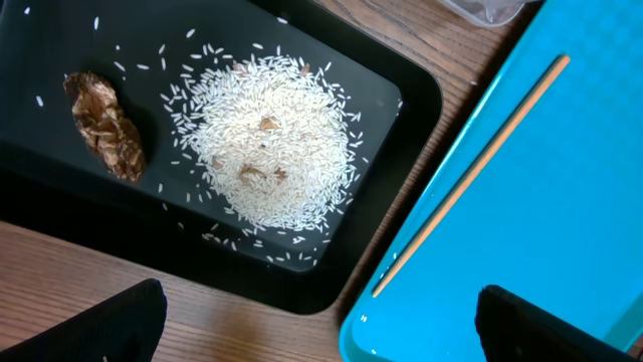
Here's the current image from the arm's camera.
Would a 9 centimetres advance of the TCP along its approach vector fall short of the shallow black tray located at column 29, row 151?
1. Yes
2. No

1

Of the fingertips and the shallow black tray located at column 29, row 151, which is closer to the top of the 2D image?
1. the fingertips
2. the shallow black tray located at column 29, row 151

2

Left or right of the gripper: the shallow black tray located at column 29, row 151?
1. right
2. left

2

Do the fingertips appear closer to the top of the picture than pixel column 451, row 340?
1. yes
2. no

1

